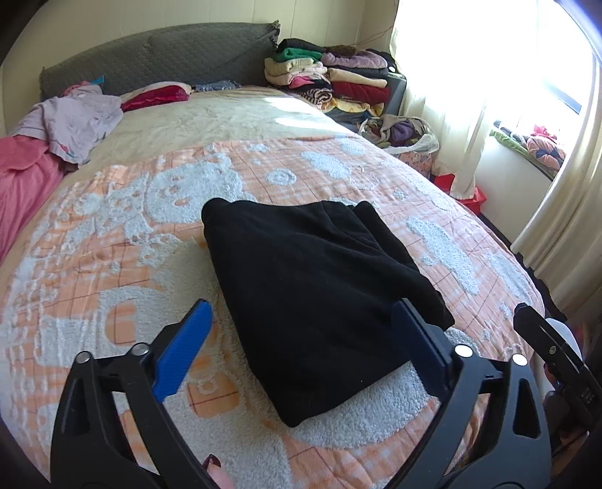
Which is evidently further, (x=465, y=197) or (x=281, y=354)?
(x=465, y=197)

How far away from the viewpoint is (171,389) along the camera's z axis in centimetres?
6.3

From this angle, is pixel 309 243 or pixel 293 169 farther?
pixel 293 169

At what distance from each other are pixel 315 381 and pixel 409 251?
25.3cm

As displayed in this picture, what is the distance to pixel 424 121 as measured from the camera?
133.4cm

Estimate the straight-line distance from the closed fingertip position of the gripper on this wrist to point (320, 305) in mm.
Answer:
51

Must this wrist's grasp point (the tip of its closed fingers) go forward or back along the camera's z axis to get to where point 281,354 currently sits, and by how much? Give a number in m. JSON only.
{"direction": "forward", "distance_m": 0.020}

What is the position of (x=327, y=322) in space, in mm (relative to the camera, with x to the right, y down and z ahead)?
(21, 63, 168)

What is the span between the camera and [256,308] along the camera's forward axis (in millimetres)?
174

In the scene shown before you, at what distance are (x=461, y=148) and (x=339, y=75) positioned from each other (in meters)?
0.987

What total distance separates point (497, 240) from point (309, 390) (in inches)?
20.68

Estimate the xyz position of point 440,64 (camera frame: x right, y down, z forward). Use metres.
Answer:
(1.009, -1.264, 1.071)

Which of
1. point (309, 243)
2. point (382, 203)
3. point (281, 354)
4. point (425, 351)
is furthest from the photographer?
point (382, 203)

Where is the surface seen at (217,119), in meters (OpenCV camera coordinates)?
(-0.304, -0.440, 0.730)

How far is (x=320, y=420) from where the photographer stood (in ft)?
0.497

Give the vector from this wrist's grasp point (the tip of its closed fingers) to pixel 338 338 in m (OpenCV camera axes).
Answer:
(0.029, 0.040, 0.033)

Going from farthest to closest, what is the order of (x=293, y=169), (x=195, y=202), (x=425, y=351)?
(x=293, y=169) > (x=195, y=202) > (x=425, y=351)

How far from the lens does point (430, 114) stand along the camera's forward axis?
53.27 inches

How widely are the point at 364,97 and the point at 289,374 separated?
1811mm

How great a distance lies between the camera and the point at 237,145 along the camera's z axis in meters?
0.546

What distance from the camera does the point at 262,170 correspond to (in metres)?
0.458

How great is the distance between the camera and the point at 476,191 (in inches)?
47.37

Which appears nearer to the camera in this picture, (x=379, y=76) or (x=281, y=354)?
(x=281, y=354)

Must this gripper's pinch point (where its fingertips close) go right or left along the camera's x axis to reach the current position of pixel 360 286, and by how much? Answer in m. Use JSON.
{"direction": "right", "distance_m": 0.052}

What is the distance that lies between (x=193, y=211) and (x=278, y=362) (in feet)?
0.905

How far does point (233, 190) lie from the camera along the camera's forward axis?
0.388 meters

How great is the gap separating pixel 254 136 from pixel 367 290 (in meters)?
0.579
